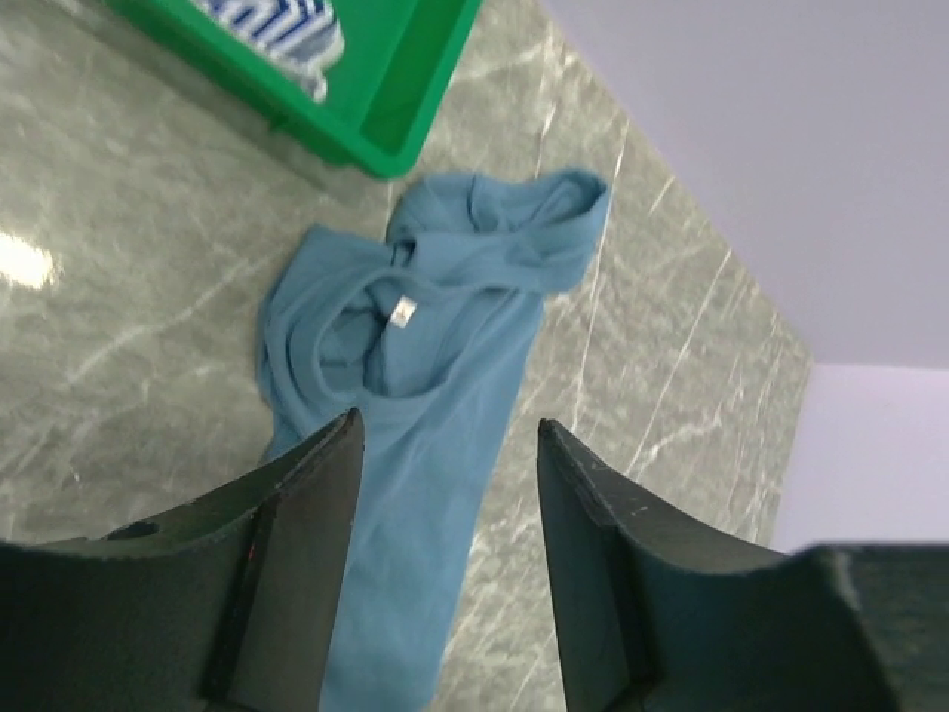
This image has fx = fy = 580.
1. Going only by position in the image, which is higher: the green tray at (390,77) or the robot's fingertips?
the green tray at (390,77)
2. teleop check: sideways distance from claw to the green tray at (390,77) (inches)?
1.9 to the left
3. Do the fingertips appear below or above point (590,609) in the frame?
above
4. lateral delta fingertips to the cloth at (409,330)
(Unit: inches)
1.4 to the left
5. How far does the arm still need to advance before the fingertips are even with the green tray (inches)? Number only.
11.2
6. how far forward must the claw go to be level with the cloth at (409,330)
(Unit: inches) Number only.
6.4
